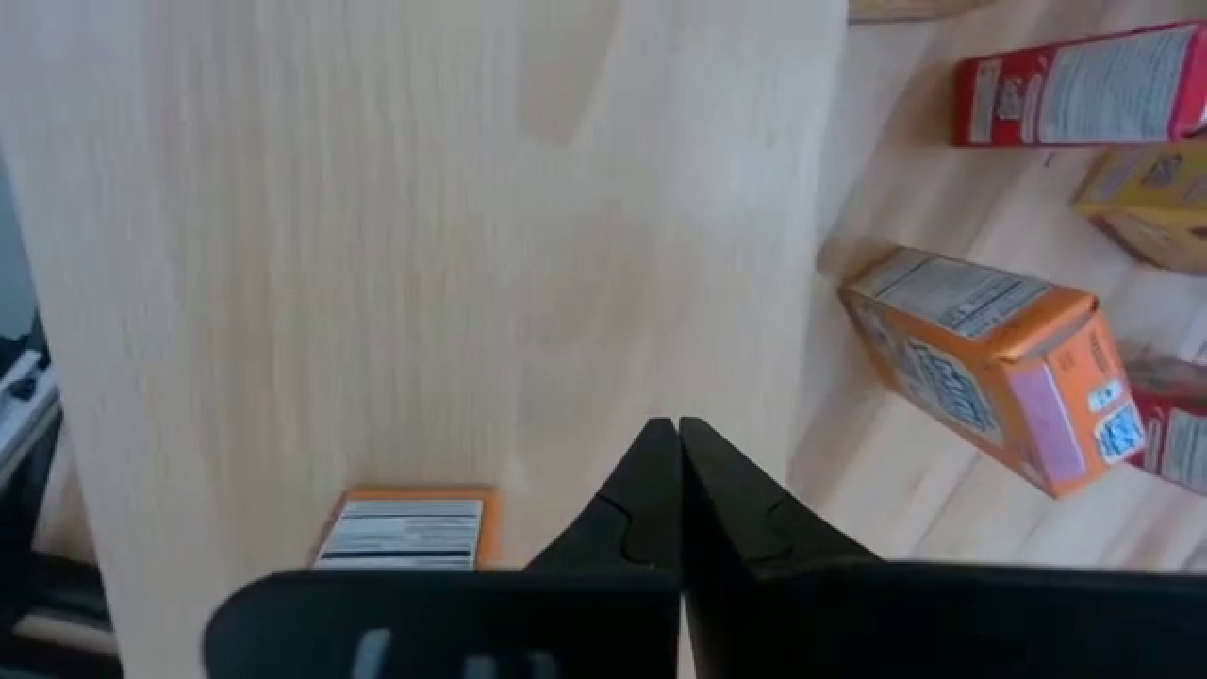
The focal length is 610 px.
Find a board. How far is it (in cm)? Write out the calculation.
Position in the image: (434, 225)
Edges: (49, 339), (804, 339)
Apparent size = 804 - 49 = 755 px
Real size ≈ 19.1 cm
Depth = focal length · real size / apparent size = 610 · 19.1 / 755 = 15.4 cm
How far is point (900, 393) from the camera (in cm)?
32.8
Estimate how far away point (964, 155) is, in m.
0.31
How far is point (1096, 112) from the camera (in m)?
0.23
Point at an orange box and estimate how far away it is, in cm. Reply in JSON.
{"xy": [991, 368], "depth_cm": 22.2}
